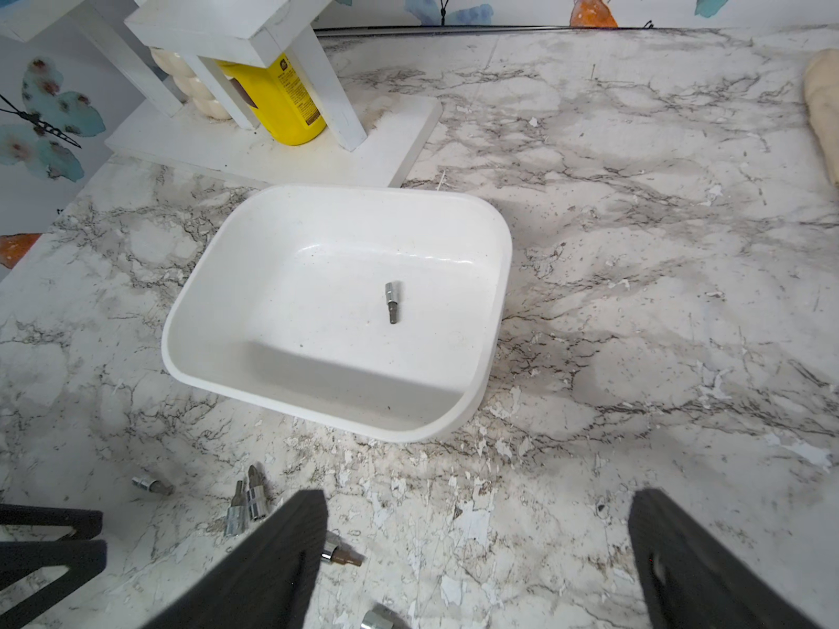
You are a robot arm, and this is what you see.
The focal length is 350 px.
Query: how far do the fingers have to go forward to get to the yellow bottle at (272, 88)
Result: 31.7 cm ahead.
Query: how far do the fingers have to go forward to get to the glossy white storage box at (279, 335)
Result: 20.6 cm ahead.
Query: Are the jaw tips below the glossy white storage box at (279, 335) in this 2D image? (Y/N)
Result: Y.
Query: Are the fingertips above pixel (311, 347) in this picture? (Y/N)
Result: N.
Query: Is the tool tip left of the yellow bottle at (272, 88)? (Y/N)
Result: N.
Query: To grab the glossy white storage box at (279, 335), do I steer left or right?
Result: Should be left.
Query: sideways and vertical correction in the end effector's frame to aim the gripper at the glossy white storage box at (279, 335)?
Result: You'd move 16.9 cm to the left and 6.8 cm down.
